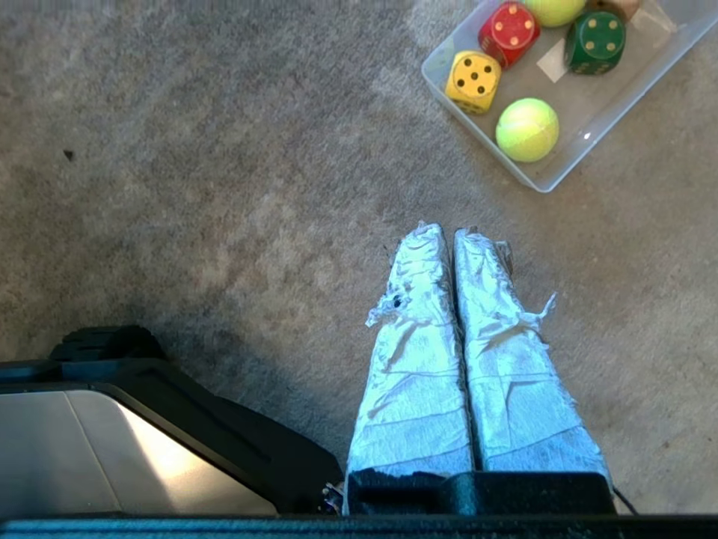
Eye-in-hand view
> Report the depth value at the surface at (x=224, y=134).
568 mm
> ok so the surface at (x=663, y=151) and the surface at (x=120, y=457), which one is further away from the camera in this shot
the surface at (x=663, y=151)
> Which has the larger distance to the camera, the surface at (x=25, y=415) or the surface at (x=706, y=123)?
the surface at (x=706, y=123)
